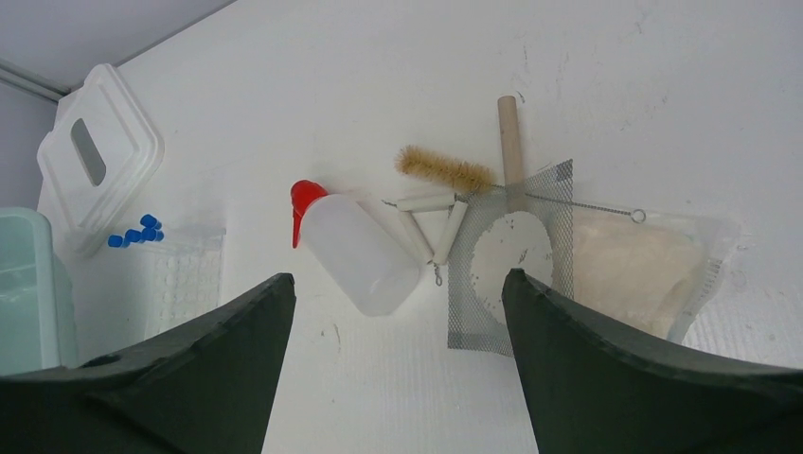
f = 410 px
With x counting up from the image's left edge, would assigning the wooden handle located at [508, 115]'s x to the white squeeze bottle located at [372, 269] by mistake give an x that is too large or too small?
too large

If your eyes travel up the frame, which of the wooden handle or the white squeeze bottle located at [372, 269] is the final one they meet?
the wooden handle

In top-left-origin pixel coordinates, is the y of the white squeeze bottle located at [372, 269] minus the y of the wooden handle negative or positive?
positive

In the camera's image, would moving the wooden handle straight to the left head it toward the white squeeze bottle located at [372, 269]?
yes

